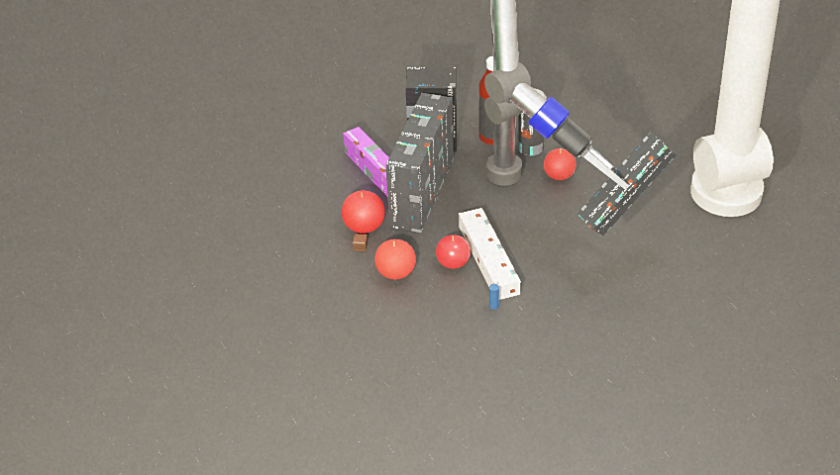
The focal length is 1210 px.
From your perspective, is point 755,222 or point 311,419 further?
point 755,222

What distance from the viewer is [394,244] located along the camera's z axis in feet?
7.075

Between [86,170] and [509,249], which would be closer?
[509,249]

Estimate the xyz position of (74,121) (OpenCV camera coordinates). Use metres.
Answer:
(-0.728, -0.245, 2.559)

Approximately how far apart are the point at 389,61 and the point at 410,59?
46 mm

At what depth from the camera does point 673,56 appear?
2.653m

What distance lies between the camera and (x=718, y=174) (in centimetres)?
221.2

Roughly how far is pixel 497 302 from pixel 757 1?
667 mm

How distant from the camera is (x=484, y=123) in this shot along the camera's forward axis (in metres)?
2.427

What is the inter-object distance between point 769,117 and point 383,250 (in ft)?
2.925

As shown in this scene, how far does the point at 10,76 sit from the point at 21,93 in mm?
74

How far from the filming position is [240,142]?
2.489 metres

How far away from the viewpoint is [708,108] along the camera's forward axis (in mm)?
2519

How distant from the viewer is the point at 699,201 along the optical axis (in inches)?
90.31

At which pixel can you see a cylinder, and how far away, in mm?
(493, 296), 2109 mm

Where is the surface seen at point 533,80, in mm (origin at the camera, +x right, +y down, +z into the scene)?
(244, -337, 2608)

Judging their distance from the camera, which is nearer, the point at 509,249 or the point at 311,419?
the point at 311,419

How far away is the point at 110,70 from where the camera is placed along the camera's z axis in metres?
2.685
